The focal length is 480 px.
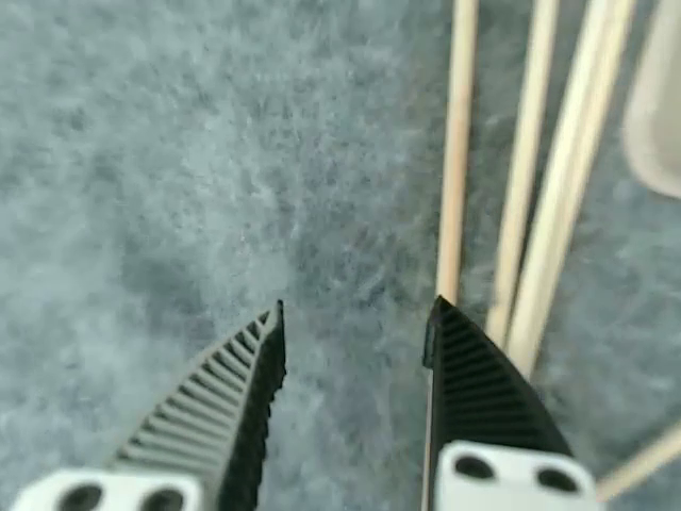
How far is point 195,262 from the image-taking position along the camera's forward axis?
0.146m

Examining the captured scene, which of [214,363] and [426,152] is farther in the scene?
[426,152]

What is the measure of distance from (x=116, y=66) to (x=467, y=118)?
0.328 feet

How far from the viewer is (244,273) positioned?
0.480 ft

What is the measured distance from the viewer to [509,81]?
0.137m

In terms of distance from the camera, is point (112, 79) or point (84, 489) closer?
point (84, 489)

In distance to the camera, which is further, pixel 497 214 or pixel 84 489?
pixel 497 214

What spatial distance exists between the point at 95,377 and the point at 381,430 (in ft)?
0.301

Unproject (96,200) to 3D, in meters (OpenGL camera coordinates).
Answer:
(-0.070, 0.016, -0.143)

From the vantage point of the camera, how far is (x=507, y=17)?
0.134m

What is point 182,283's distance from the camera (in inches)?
5.78

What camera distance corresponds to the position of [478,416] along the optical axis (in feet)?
0.265

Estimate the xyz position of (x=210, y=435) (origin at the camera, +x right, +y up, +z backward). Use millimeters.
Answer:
(-22, -32, -86)

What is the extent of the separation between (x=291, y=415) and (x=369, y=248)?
59mm

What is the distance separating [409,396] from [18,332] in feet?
0.401

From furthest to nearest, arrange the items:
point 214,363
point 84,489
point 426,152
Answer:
point 426,152 > point 214,363 > point 84,489

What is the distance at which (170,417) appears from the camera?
0.090 m

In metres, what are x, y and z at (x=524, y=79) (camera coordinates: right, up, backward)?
(0.054, 0.049, -0.137)

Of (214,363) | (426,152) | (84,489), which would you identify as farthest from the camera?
(426,152)

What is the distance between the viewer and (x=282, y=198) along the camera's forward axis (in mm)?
142

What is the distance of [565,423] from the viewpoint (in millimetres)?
154

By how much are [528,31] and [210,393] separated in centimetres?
12.5

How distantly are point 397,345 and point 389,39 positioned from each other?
0.090 m
